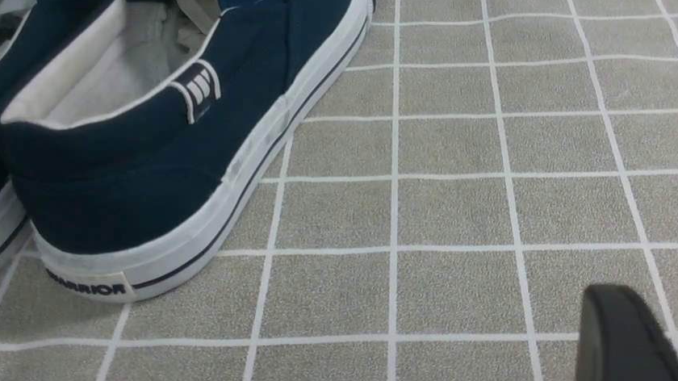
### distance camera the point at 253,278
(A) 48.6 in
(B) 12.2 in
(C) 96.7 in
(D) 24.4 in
B

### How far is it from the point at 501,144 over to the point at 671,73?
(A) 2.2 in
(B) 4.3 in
B

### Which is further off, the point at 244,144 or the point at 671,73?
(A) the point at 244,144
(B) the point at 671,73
B

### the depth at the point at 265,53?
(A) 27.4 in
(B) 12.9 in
B

